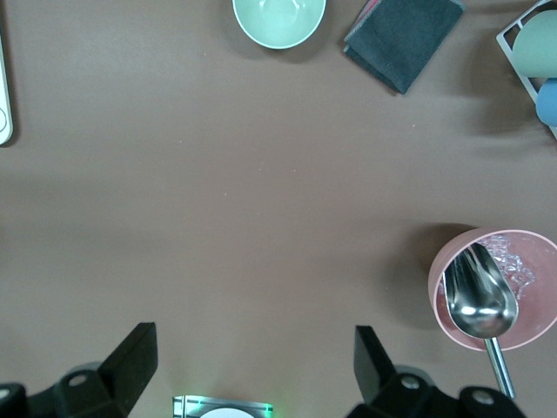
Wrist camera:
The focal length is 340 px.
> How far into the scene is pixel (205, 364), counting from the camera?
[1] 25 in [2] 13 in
[1]
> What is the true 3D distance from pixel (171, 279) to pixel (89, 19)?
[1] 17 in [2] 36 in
[1]
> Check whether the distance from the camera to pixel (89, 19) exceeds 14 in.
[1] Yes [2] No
[1]
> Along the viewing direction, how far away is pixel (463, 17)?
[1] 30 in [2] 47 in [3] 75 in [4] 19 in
[4]
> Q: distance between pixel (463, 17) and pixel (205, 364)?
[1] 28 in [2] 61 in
[1]
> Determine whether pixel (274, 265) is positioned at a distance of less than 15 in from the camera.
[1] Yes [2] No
[2]
